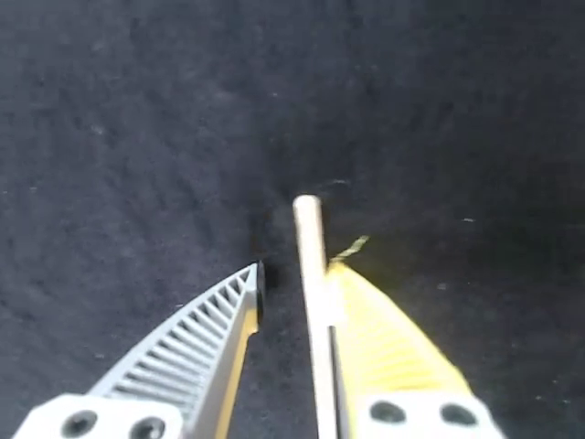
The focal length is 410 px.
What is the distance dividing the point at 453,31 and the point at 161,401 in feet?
0.342

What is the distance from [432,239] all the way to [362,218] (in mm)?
21

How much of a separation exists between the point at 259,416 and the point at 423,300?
0.240 ft

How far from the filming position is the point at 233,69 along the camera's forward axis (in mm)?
107

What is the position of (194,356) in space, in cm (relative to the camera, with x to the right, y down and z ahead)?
(-2.0, 3.2, 9.3)

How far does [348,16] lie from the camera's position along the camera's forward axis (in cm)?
10.0

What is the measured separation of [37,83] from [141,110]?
0.092 feet

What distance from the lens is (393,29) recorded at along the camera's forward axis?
0.100 metres

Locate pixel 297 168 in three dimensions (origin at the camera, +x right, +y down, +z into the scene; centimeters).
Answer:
(0.4, -1.3, 11.5)

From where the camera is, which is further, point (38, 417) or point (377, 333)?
point (377, 333)

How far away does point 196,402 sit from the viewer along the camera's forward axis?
80mm

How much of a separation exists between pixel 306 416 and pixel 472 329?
0.065 metres

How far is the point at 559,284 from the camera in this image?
0.122 meters

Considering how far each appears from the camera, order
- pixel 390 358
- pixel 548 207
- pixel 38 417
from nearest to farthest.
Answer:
pixel 38 417 < pixel 390 358 < pixel 548 207

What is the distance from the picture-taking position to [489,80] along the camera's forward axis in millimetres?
103

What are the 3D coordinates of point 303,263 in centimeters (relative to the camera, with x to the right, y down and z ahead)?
(0.6, 1.5, 12.5)

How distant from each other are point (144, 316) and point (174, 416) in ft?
0.228

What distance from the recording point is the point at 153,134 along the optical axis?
114 millimetres

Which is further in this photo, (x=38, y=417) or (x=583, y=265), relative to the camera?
(x=583, y=265)

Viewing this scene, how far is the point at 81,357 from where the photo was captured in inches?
5.69

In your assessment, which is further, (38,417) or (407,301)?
(407,301)

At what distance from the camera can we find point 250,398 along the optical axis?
0.147m

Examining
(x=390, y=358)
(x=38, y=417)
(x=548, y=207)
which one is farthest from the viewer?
(x=548, y=207)
